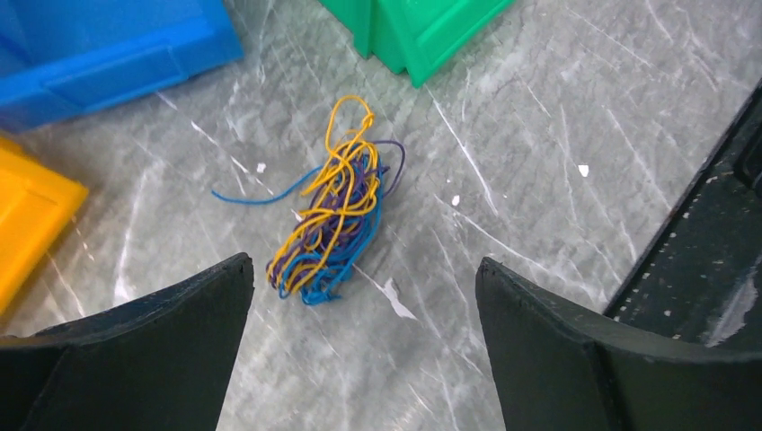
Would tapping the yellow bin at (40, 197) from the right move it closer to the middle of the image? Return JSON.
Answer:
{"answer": "no"}
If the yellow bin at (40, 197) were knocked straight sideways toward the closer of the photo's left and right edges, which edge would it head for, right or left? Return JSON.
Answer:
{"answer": "left"}
